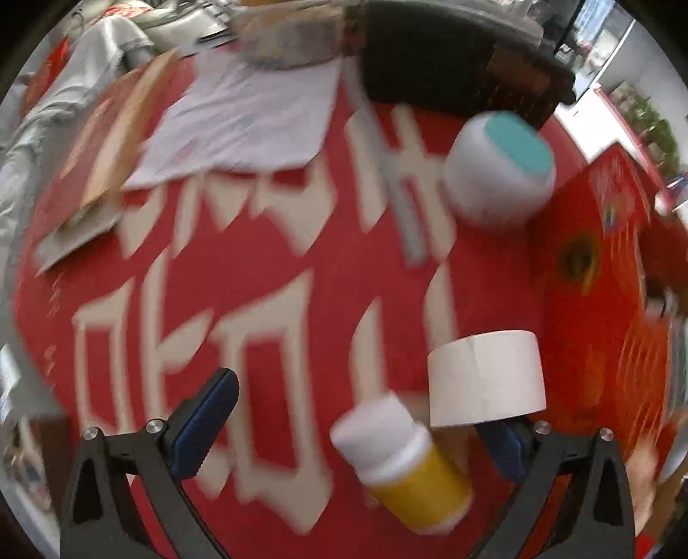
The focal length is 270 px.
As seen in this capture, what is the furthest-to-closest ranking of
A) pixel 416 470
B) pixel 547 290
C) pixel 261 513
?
1. pixel 547 290
2. pixel 261 513
3. pixel 416 470

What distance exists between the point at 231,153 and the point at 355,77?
13.2cm

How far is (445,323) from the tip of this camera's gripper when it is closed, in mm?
55

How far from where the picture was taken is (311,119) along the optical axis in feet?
0.531

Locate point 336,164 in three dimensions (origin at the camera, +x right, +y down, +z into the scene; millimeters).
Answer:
(-7, -82, 154)

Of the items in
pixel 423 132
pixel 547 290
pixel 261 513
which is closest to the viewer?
pixel 261 513

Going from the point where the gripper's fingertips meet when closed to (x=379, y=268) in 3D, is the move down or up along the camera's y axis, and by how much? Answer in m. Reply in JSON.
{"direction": "up", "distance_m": 0.050}

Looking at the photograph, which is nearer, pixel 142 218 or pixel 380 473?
pixel 380 473

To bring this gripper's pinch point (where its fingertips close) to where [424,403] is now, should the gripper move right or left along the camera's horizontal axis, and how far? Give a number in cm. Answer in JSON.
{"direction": "right", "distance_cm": 3.9}

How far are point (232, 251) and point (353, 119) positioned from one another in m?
0.126

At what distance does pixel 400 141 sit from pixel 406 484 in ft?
0.642

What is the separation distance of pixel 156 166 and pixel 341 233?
0.161 m

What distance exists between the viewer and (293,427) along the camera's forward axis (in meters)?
0.119

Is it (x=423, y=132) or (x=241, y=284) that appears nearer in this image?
(x=241, y=284)

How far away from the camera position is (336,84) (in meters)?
0.174

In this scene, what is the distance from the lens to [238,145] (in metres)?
0.154

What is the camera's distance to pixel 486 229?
0.146 m

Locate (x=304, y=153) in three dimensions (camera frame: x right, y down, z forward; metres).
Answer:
(-0.028, -0.091, 0.154)

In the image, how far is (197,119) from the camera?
0.527 ft

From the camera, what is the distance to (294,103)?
16.6 centimetres

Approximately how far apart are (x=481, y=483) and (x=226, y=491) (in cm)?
14.7

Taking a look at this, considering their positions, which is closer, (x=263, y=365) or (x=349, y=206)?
(x=263, y=365)

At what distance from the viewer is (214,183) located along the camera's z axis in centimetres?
14.9

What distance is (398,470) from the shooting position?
0.080 m

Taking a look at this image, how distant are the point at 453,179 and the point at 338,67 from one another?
0.170m

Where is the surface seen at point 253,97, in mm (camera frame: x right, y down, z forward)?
(-78, -165, 167)

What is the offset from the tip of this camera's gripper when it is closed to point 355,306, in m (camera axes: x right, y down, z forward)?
(0.003, -0.030, 0.005)
